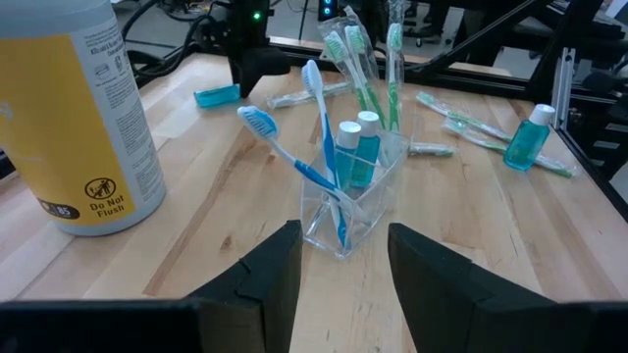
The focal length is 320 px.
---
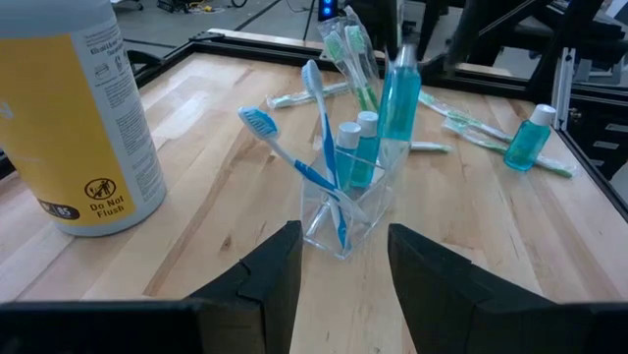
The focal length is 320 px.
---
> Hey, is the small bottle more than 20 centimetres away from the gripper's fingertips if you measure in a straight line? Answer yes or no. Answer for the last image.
yes
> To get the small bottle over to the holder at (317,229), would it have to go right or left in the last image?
left
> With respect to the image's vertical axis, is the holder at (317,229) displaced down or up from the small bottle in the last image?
down
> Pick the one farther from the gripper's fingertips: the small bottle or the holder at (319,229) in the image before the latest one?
the small bottle
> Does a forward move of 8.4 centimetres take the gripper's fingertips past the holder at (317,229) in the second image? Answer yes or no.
no
